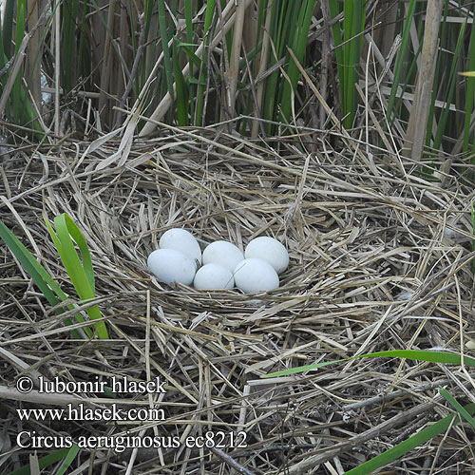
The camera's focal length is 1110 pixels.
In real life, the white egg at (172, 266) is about 1.9 inches long.
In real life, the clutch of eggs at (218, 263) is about 5.4 inches long.
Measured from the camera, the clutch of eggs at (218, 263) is 43.8 inches away.
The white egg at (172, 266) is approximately 1.3 inches in width.
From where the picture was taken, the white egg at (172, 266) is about 42.7 inches away.
